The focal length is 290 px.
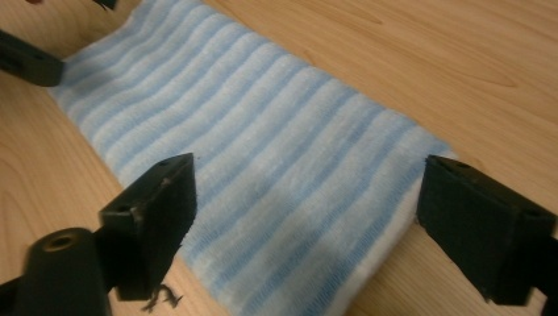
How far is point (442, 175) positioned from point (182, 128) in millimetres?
159

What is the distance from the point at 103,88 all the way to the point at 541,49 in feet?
0.99

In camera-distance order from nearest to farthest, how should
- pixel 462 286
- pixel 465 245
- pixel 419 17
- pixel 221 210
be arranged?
pixel 465 245, pixel 462 286, pixel 221 210, pixel 419 17

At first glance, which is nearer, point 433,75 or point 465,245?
point 465,245

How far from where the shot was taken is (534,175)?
14.9cm

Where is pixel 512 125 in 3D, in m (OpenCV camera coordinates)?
(0.135, -0.019, 0.163)

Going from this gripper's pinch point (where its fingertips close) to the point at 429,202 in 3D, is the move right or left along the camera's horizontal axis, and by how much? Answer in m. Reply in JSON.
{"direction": "right", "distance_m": 0.040}

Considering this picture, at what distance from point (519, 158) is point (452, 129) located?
0.118ft

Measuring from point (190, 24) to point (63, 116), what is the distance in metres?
0.12

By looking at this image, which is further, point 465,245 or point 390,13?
point 390,13

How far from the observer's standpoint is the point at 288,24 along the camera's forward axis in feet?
0.76

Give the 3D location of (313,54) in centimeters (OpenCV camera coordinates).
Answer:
(2.7, -7.8, 21.3)

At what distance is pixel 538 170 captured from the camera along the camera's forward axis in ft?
0.49

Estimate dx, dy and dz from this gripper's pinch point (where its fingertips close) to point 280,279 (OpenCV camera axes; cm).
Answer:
(-0.7, 5.3, 3.3)

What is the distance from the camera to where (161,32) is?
9.13 inches

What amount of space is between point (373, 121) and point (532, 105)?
0.09 m

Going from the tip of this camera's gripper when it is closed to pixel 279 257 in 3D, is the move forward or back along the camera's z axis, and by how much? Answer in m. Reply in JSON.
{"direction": "forward", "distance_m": 0.038}

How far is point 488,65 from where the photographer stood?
0.604 ft

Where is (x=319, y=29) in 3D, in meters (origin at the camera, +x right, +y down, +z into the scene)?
(0.033, -0.102, 0.224)

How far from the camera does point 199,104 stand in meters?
0.20

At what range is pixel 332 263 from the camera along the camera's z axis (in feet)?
0.48

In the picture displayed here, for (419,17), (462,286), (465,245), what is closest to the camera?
(465,245)

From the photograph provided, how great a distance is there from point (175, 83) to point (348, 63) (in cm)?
12.7

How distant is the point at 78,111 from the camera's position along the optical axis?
20.1cm

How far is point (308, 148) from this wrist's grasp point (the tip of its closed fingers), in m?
0.07

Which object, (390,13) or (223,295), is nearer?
(223,295)

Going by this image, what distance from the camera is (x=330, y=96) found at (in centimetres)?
18.7
